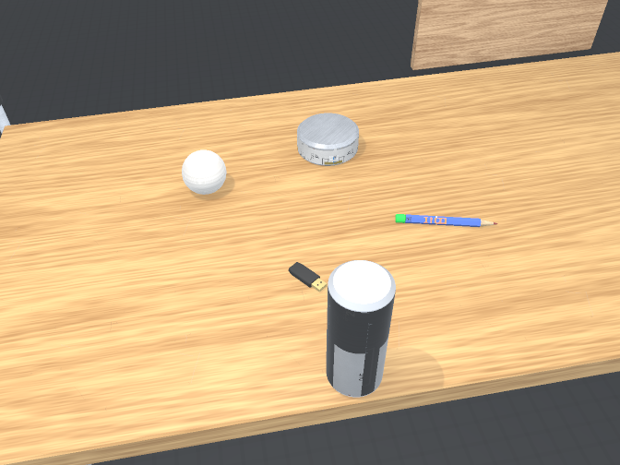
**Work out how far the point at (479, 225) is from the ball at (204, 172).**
13.2 inches

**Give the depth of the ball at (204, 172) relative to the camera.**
27.0 inches

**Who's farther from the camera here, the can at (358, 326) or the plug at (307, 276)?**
the plug

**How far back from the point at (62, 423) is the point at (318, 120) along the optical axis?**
11.3 inches

